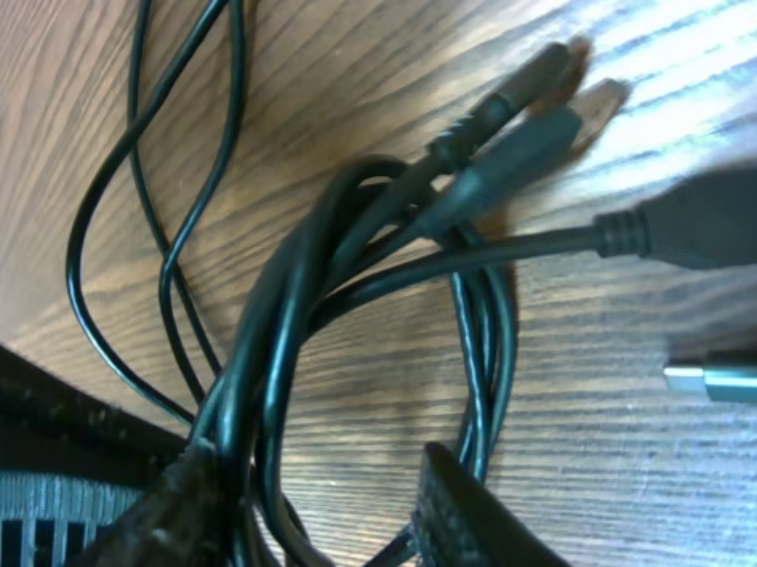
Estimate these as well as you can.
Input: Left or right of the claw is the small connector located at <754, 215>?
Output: Right
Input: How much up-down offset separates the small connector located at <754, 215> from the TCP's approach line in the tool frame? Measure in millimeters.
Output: Up by 42 millimetres
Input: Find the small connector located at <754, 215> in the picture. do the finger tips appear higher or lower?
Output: Lower
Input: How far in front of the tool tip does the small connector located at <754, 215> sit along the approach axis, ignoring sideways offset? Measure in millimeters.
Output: Approx. 18 millimetres
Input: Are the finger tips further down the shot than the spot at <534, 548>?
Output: No
